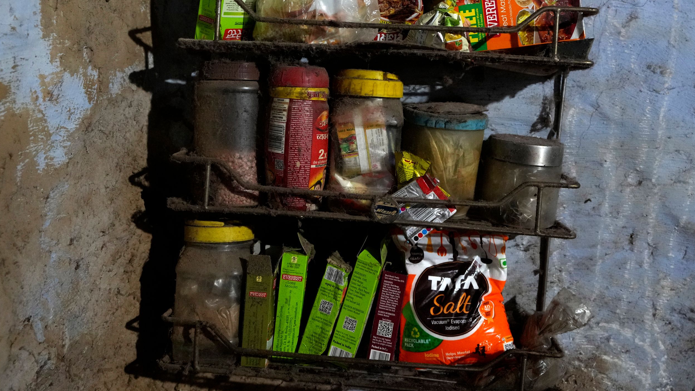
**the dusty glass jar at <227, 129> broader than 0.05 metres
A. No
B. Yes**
B

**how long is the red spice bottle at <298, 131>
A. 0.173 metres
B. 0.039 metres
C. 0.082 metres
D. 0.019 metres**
A

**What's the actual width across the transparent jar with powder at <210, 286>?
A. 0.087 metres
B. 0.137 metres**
A

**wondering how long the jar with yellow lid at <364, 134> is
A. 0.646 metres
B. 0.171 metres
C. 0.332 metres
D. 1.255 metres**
B

